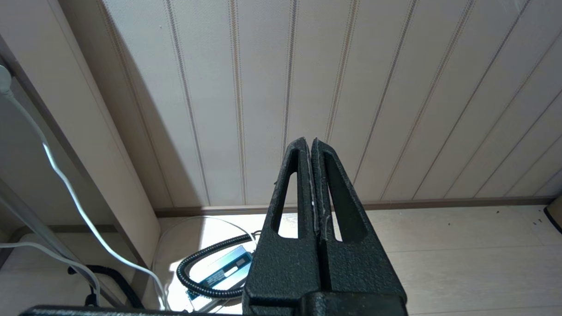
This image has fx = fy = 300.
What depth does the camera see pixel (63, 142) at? Approx. 54.7 cm
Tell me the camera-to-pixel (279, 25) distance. Approx. 59.2 cm
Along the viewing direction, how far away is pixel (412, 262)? Approx. 81.8 cm
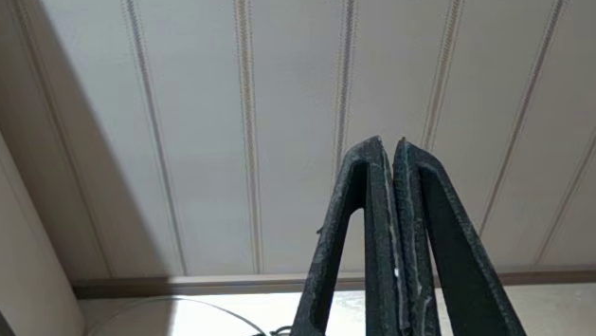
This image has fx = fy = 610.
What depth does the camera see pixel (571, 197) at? Approx. 84.6 cm
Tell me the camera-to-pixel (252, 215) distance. Approx. 93.9 cm
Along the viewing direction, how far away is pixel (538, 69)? Approx. 70.1 cm
